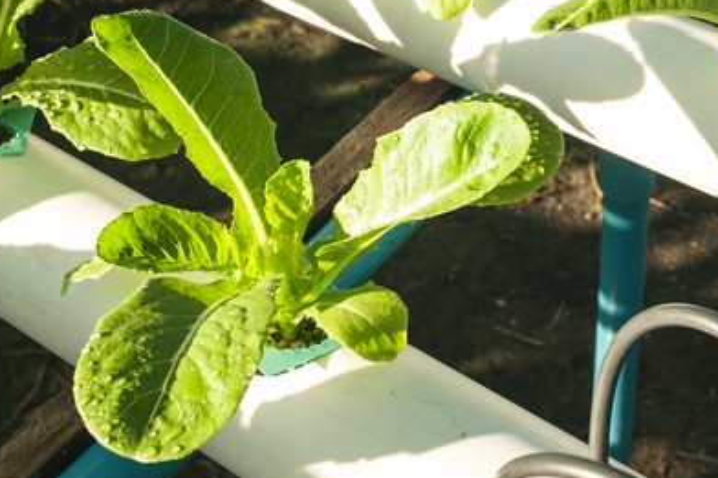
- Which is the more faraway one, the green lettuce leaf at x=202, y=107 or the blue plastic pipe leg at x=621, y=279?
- The blue plastic pipe leg
